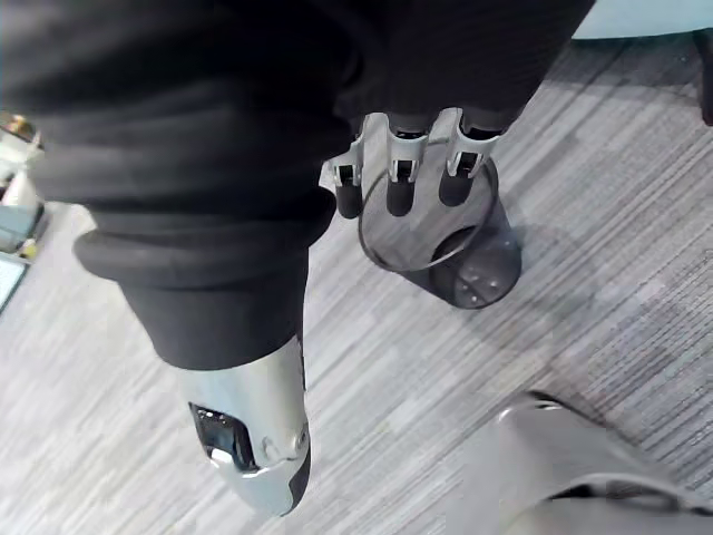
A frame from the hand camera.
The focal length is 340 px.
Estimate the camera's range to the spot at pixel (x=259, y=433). 73 millimeters
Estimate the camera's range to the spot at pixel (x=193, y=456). 937 millimeters
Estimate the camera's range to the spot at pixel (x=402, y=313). 725 millimeters
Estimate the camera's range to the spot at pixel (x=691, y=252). 493 millimeters
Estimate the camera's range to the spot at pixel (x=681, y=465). 430 millimeters
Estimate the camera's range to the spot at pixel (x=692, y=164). 520 millimeters
